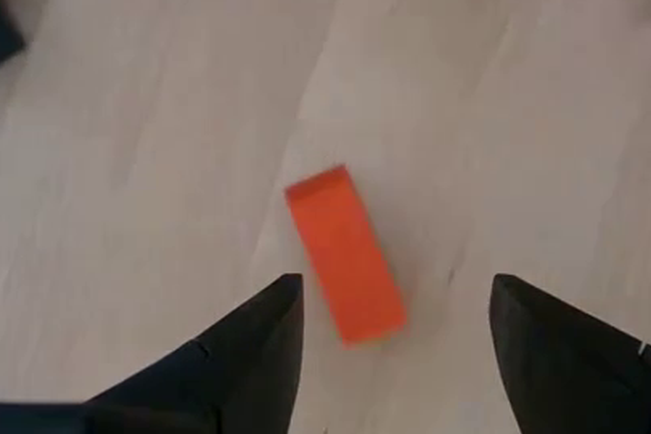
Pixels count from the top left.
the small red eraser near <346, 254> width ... 2.1 cm
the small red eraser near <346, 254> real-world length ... 5.1 cm
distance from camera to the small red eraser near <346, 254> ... 14.8 cm
